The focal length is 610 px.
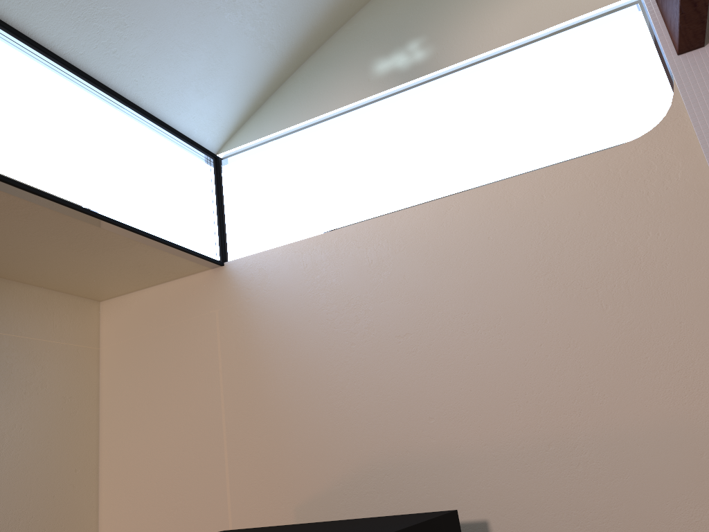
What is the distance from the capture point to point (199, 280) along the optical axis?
2959 mm

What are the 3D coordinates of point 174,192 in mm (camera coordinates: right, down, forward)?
(-826, -450, 2810)

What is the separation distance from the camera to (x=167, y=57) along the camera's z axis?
2.62 metres

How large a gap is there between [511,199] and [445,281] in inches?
16.0

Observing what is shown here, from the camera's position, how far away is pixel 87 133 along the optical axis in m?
2.42

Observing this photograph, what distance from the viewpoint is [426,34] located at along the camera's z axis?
2.79m

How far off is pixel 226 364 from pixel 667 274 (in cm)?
181

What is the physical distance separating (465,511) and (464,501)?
1.3 inches

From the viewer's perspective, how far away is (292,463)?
251cm

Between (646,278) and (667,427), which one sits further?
(646,278)

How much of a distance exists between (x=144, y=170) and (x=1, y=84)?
0.66 metres

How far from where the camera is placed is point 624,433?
6.55 feet

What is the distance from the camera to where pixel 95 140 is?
245 centimetres

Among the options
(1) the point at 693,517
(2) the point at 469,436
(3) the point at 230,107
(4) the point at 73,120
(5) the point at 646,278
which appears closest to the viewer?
(1) the point at 693,517

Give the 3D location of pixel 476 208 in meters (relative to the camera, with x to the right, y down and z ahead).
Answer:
(0.48, -0.32, 2.42)

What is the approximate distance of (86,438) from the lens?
2.93 m

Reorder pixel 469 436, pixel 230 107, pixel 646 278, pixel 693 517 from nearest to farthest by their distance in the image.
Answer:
pixel 693 517 → pixel 646 278 → pixel 469 436 → pixel 230 107

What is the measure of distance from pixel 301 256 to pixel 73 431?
1.36 m

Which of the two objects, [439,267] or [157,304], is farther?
[157,304]

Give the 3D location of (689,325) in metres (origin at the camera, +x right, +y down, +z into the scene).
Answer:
(1.09, 0.11, 1.99)

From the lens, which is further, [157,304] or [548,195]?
[157,304]

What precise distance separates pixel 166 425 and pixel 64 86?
1.51 meters

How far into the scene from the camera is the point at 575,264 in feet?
7.20
